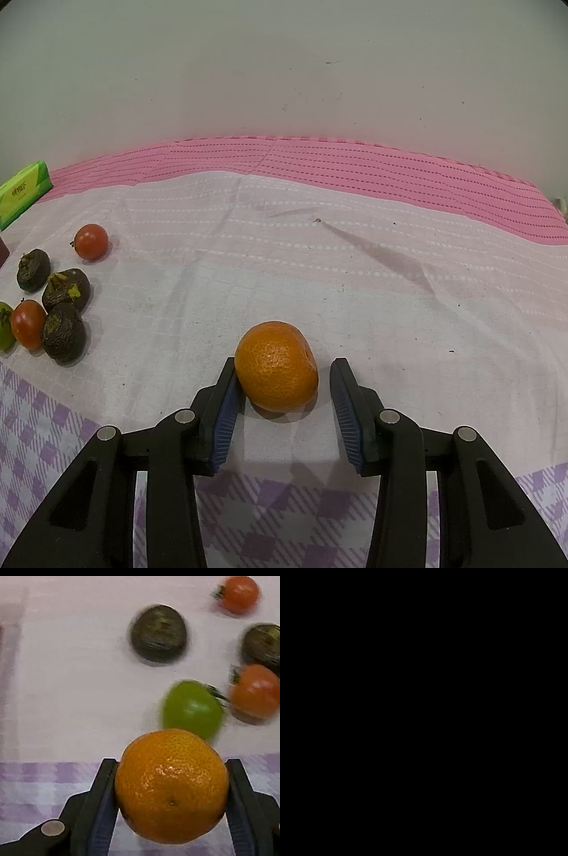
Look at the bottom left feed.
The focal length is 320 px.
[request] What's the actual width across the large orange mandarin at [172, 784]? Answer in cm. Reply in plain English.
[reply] Somewhere near 3.7 centimeters.
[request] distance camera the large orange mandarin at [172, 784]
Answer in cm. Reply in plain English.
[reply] It's roughly 9.2 centimeters from the lens.
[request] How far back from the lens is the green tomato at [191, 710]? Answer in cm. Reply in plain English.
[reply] Maybe 17.0 centimeters.
